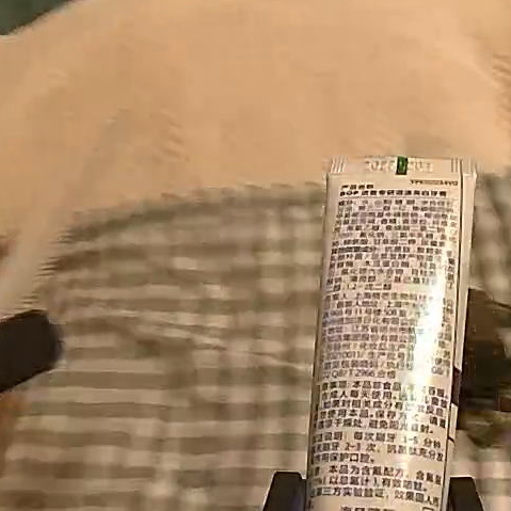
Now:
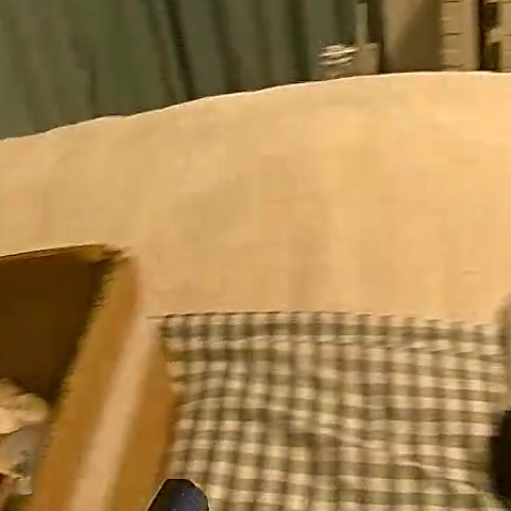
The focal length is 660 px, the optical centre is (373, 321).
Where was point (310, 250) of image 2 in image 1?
[175, 126]
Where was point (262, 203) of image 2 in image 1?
[125, 85]
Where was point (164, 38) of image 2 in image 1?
out of view
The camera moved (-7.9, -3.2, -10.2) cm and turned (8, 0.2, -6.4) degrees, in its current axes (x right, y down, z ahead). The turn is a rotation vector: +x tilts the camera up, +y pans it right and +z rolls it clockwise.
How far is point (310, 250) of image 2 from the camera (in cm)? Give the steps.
In image 1: (175, 126)
Lens distortion: too large to triangulate
Estimated depth ≈ 57.3 cm
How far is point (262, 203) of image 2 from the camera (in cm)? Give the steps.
In image 1: (125, 85)
Lens distortion: too large to triangulate
Estimated depth ≈ 60.6 cm
